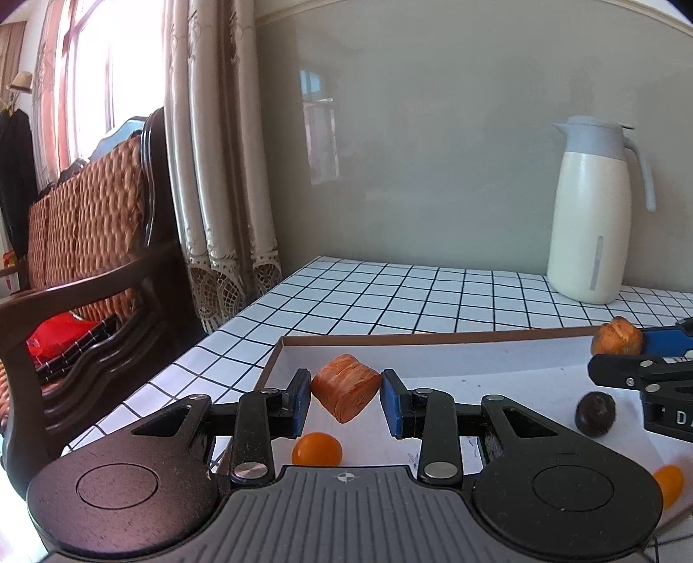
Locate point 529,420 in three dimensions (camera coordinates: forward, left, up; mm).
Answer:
(77, -52, -35)

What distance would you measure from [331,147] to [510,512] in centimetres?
62.3

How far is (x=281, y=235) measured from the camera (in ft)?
2.262

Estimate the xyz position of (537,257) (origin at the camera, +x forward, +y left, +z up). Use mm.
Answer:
(498, -337, 73)

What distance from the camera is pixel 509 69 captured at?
38.8 centimetres

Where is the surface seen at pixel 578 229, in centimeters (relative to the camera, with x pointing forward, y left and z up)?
(36.0, -32.5, 9.7)

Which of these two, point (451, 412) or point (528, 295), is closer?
point (451, 412)

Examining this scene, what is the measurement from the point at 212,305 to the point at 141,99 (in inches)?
34.83

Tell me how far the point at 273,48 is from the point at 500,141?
1.618 feet

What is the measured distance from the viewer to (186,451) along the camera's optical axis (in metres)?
0.063

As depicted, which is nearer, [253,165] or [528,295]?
[528,295]

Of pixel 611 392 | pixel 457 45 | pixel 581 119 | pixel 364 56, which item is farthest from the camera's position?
pixel 364 56

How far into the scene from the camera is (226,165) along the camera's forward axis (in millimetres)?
550

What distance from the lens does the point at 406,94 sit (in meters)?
0.478

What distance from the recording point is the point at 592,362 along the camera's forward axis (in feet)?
0.483

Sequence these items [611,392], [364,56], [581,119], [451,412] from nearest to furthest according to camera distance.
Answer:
1. [451,412]
2. [611,392]
3. [581,119]
4. [364,56]

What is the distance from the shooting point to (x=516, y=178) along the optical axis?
0.464 meters

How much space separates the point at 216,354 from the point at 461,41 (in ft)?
2.013

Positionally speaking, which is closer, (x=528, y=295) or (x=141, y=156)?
(x=528, y=295)

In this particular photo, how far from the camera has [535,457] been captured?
5.9 centimetres

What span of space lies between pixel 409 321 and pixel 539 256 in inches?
11.80

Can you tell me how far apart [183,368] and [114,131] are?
34.88 inches

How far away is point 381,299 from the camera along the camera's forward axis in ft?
1.501
